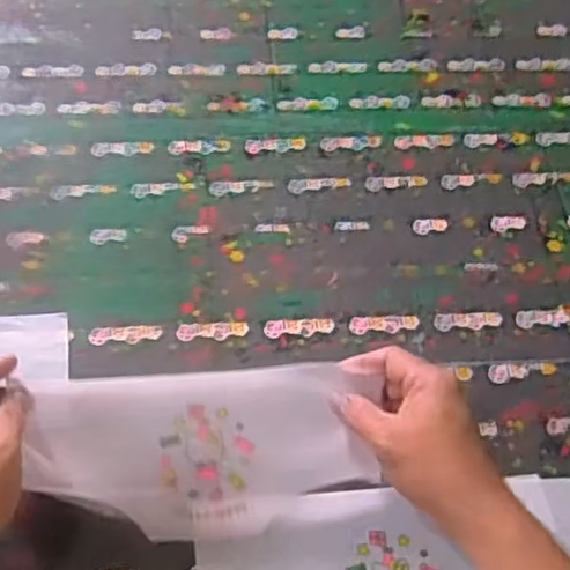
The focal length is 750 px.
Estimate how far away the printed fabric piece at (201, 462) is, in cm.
58.3
